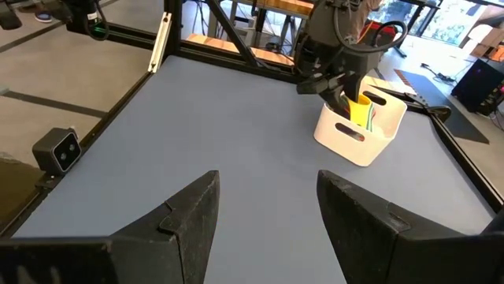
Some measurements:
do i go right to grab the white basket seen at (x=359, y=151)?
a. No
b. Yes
b

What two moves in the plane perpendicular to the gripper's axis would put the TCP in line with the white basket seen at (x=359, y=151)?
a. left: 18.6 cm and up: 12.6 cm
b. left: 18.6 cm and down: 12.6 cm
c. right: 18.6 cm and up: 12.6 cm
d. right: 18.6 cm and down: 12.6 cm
d

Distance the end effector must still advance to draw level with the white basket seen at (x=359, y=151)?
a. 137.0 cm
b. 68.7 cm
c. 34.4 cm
c

